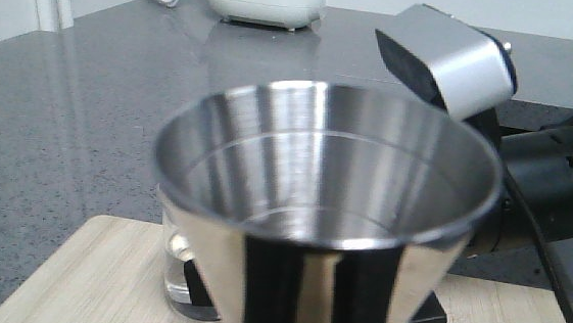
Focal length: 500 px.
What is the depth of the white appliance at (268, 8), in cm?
87.8
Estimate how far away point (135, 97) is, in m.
0.53
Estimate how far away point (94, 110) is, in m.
0.49
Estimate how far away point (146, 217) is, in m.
0.34
